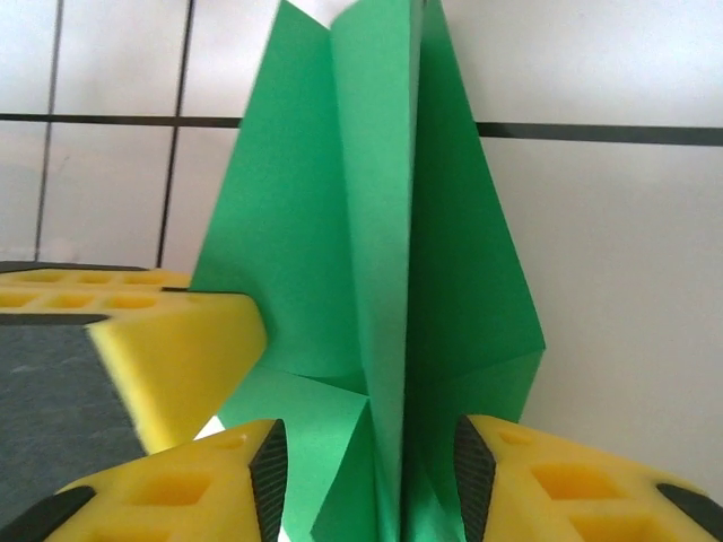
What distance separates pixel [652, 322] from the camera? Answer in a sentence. That's 0.099 meters.
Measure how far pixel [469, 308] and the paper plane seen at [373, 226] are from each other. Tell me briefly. roughly 0.035 meters
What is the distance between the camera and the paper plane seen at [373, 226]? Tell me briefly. Around 0.099 meters.
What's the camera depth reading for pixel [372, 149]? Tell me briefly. 0.099 meters or so.
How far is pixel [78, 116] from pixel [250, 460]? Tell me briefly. Looks like 0.210 meters.
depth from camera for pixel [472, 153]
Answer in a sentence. The camera is 0.114 meters from pixel [472, 153].
